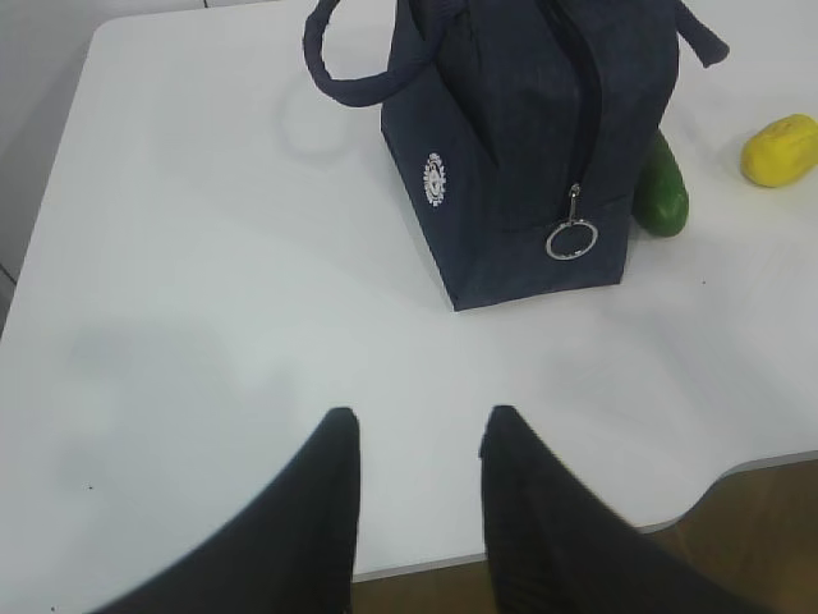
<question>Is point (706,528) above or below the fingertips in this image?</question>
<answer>Below.</answer>
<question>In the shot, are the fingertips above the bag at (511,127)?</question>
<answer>No.</answer>
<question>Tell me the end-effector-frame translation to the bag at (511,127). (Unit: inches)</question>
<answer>Right: 2.0 inches, up: 1.3 inches and forward: 9.3 inches.</answer>
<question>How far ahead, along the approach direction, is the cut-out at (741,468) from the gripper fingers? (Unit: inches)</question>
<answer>8.4 inches.</answer>
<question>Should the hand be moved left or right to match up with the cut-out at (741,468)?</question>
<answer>Right.</answer>
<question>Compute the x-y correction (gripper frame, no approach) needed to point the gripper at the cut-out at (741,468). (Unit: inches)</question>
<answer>Right: 7.6 inches and down: 6.4 inches.</answer>
